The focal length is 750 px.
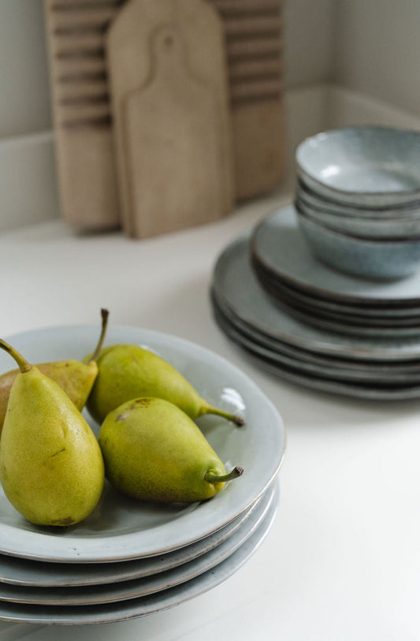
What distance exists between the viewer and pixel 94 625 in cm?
45

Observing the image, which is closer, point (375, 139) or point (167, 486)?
point (167, 486)

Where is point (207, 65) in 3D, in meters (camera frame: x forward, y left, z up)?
(0.91, 0.00, 0.31)

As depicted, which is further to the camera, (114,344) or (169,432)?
(114,344)

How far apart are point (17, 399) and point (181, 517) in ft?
0.38

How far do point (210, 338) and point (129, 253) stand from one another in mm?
215

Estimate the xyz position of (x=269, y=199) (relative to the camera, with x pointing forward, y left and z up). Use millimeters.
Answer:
(1053, -84, 170)

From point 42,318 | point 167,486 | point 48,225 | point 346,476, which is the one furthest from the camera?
point 48,225

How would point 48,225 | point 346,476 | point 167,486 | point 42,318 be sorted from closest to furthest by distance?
point 167,486, point 346,476, point 42,318, point 48,225

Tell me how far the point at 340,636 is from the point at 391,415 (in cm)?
24

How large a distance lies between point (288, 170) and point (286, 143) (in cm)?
4

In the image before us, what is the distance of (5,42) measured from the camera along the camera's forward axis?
0.88 metres

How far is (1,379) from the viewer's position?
1.57ft

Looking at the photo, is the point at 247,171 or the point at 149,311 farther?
the point at 247,171

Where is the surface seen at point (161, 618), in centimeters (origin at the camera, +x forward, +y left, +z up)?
(46, 3, -18)

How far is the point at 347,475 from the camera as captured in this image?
573 mm

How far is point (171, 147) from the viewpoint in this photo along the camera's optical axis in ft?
2.97

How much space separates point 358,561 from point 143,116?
0.58 metres

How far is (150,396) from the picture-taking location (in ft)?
1.60

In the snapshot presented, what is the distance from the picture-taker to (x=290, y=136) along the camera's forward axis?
1.12 metres

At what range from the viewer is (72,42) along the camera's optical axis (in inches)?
32.9

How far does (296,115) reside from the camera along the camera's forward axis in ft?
3.66

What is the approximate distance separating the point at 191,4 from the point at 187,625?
0.70 metres
